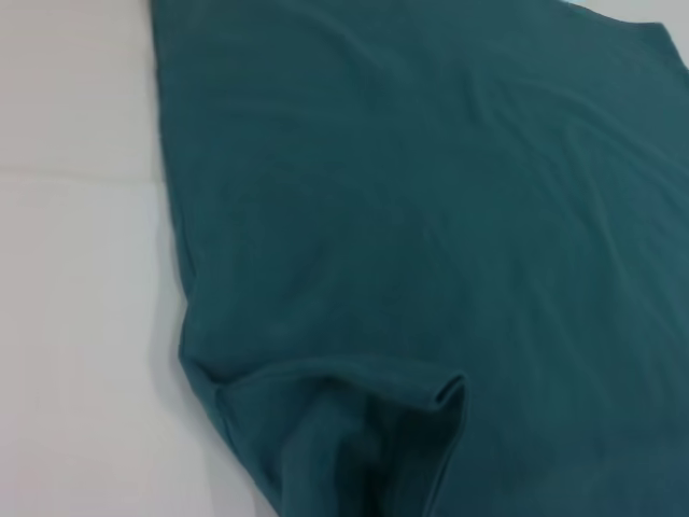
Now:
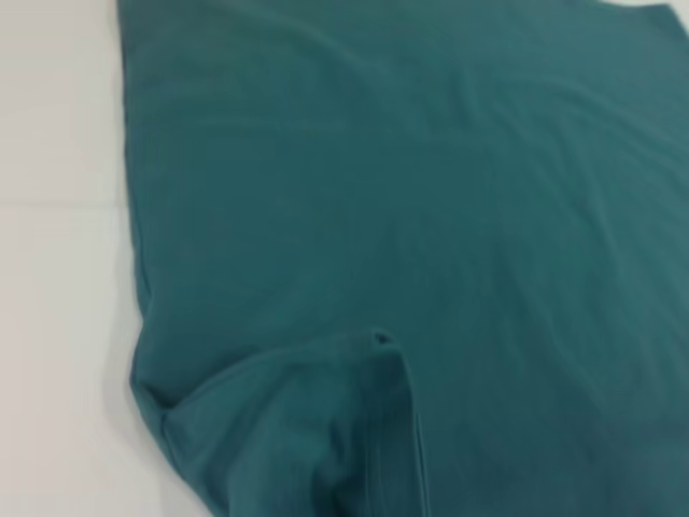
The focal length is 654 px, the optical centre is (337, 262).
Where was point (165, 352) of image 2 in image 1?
[209, 328]
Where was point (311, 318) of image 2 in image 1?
[343, 304]
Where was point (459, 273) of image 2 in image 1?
[477, 269]
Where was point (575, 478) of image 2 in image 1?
[585, 470]
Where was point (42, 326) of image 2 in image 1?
[88, 295]
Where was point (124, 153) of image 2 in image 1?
[159, 128]
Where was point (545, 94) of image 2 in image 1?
[551, 102]
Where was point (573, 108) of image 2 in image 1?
[576, 117]
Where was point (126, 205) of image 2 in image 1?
[164, 180]
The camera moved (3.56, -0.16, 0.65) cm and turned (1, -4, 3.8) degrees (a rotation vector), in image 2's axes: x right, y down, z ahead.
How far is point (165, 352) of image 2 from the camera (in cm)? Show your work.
Match in image 1: (209, 328)
Lens distortion: small
Without the rotation = (209, 328) rotated by (-1, 4, -3.8) degrees = (261, 346)
Disparity in x = 261 - 165 = 96 px
Pixels from centre = 261 - 337 = -76 px
Depth = (focal length * move right - pixels from centre * move ahead) / disparity = (654 * 3.56 - (-76) * 0.65) / 96 = (2328.24 - (-49.4)) / 96 = 2377.64 / 96 = 24.8 cm
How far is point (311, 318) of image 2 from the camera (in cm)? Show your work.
Match in image 1: (343, 304)
Lens distortion: small
Without the rotation = (343, 304) rotated by (-1, 4, -3.8) degrees = (392, 314)
Disparity in x = 392 - 311 = 81 px
Pixels from centre = 392 - 337 = 55 px
Depth = (focal length * move right - pixels from centre * move ahead) / disparity = (654 * 3.56 - 55 * 0.65) / 81 = (2328.24 - 35.75) / 81 = 2292.49 / 81 = 28.3 cm
